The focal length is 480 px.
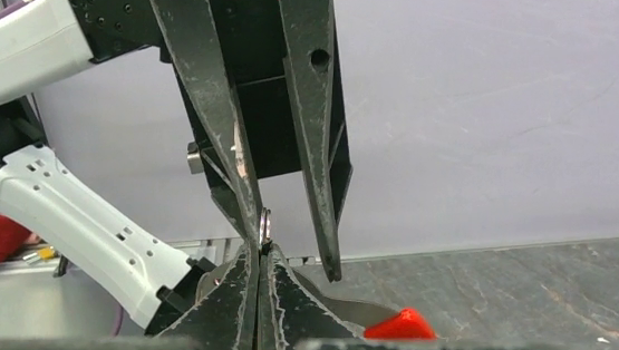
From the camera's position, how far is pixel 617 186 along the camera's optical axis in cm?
76.8

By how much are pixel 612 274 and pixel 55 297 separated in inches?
29.15

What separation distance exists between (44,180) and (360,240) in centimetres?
49.7

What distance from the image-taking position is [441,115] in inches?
27.63

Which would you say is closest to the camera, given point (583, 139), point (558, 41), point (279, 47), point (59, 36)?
point (279, 47)

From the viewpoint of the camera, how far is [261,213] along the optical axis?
0.175m

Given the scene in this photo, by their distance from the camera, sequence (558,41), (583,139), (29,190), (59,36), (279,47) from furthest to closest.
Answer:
(583,139)
(558,41)
(29,190)
(59,36)
(279,47)

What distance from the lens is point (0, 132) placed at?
409mm

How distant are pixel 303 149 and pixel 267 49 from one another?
0.052 meters

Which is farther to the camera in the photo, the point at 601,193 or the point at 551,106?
the point at 601,193

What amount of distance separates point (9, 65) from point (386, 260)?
1.712 feet

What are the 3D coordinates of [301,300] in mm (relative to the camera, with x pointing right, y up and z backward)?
(-2, -25, -96)

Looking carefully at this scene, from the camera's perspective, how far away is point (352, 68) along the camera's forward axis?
2.186 feet

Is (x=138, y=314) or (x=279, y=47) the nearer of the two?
(x=279, y=47)

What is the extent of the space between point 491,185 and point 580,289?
19.6 cm

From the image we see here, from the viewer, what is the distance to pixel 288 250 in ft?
2.509

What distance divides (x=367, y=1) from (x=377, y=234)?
1.141 ft

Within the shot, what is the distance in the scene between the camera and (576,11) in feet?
2.153

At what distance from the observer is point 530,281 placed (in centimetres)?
63.3

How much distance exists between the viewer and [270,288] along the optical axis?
10.3 centimetres

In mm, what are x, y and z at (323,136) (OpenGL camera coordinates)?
(5, 14, -178)

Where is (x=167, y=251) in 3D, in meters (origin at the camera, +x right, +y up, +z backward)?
(-0.131, -0.071, -0.432)
